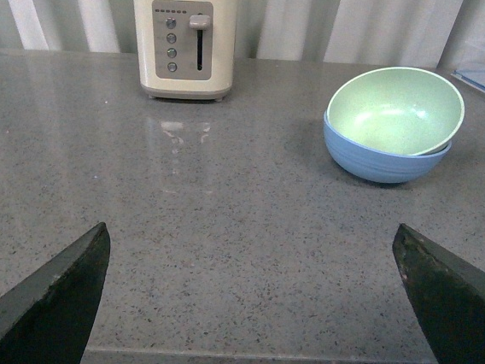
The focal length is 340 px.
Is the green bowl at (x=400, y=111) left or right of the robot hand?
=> right
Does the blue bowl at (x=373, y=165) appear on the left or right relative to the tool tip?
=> right
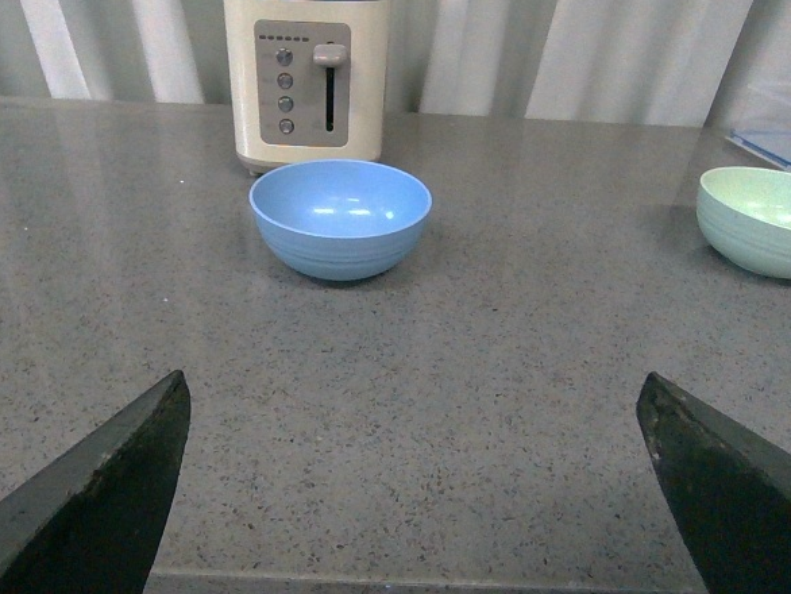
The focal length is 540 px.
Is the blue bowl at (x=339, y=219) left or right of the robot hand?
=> left
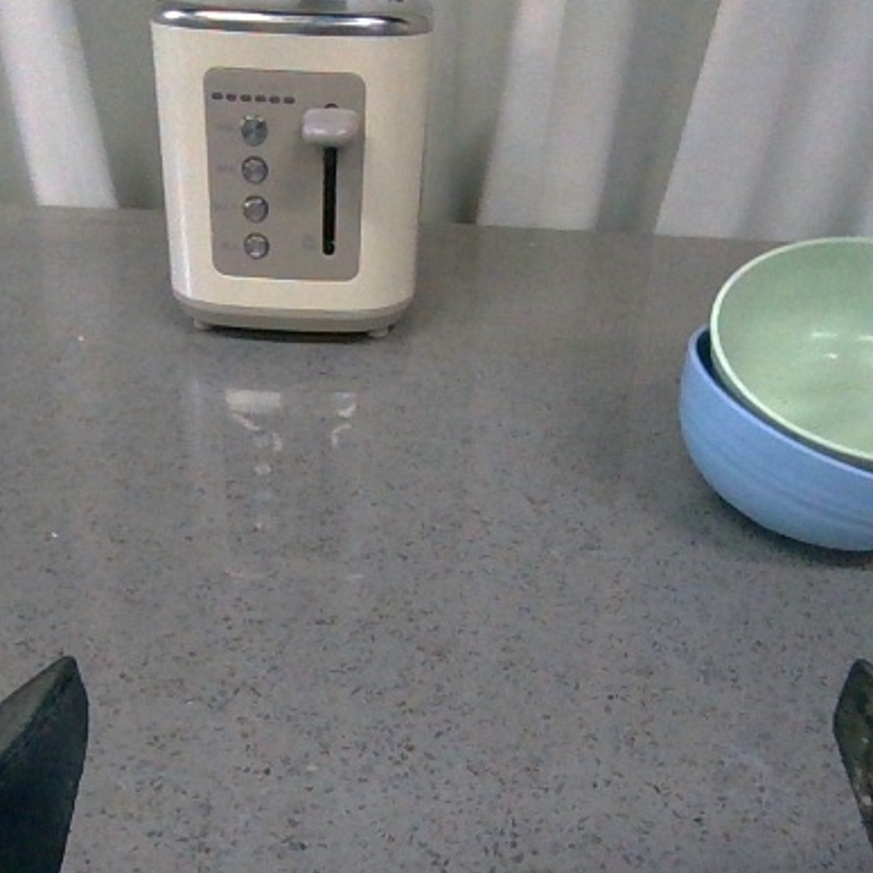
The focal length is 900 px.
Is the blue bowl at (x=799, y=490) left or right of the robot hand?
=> right
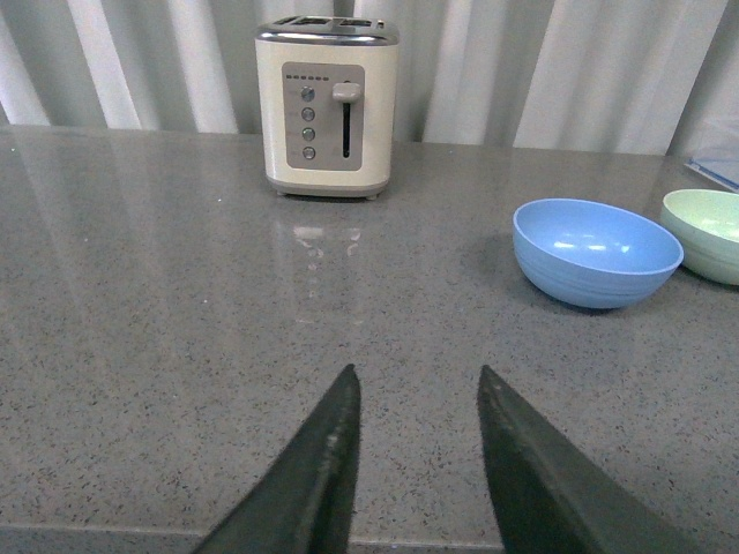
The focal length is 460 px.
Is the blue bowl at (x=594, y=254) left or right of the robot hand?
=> right
